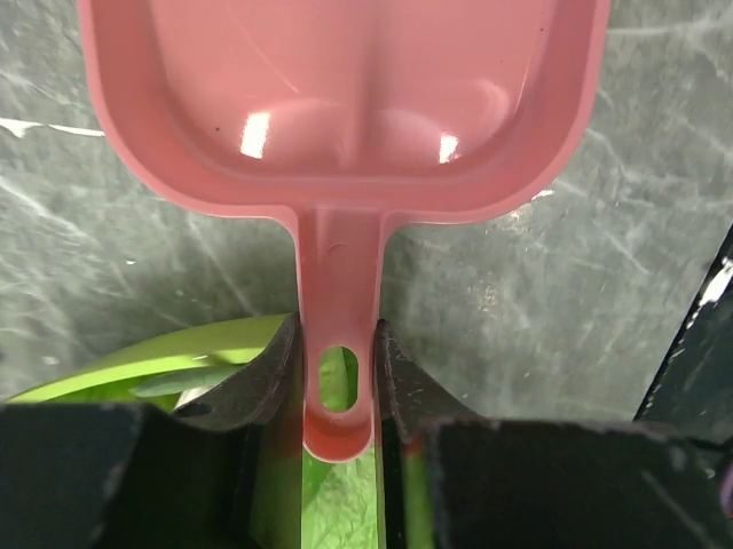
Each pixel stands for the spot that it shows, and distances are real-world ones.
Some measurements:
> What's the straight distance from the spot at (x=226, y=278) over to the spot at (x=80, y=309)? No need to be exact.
117 millimeters
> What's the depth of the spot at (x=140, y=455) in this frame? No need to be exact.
40 millimeters
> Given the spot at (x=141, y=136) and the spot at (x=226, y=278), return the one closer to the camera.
the spot at (x=141, y=136)
